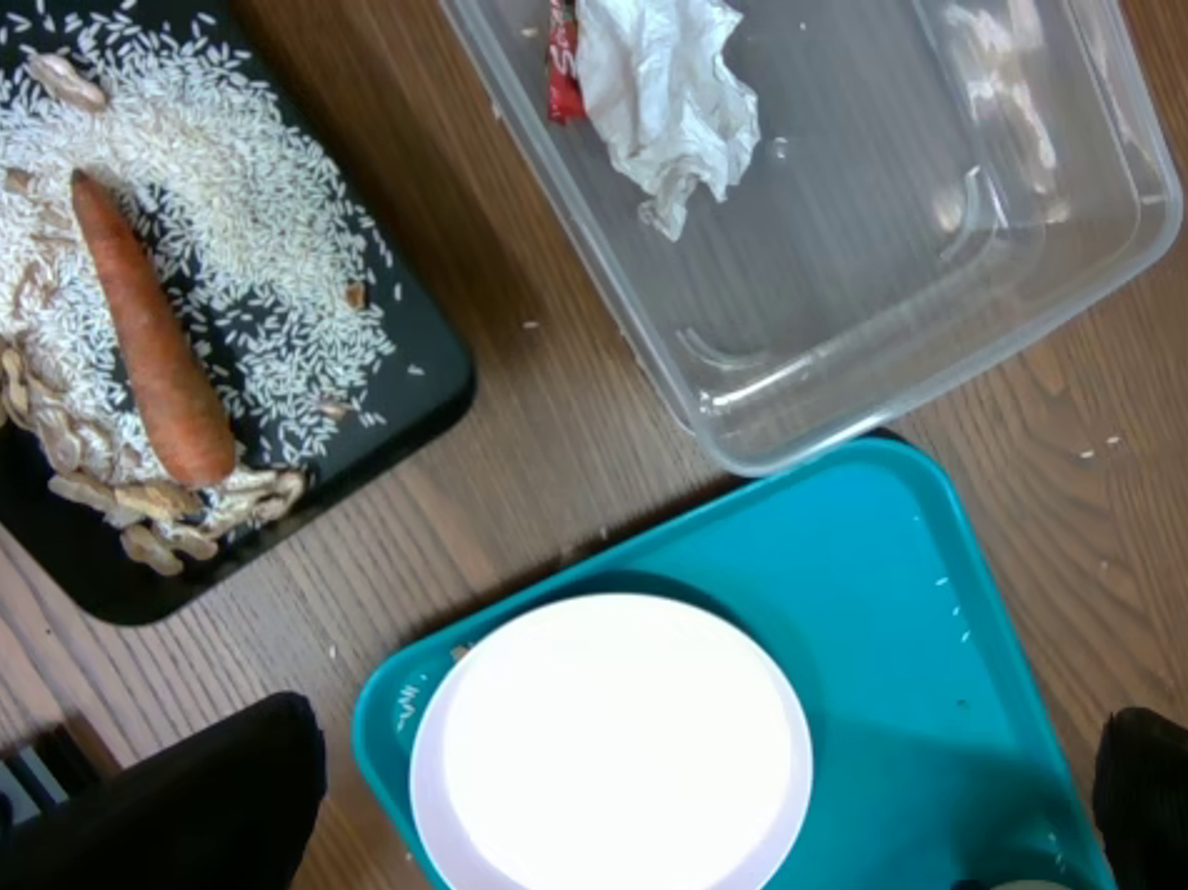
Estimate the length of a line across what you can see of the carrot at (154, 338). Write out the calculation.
Actual size ≈ 12.3 cm
Opposite edges: (97, 184), (209, 484)
Size in pixels = √((209 − 97)² + (484 − 184)²) = 320 px
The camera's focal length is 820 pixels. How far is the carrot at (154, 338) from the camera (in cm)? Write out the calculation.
Depth = focal length × actual size / size in pixels = 820 × 12.3 / 320 = 31.5 cm
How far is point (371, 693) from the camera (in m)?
0.360
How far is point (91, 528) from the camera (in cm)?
33.9
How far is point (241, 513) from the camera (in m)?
0.343
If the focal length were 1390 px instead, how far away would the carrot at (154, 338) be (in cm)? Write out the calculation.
Depth = focal length × actual size / size in pixels = 1390 × 12.3 / 320 = 53.4 cm
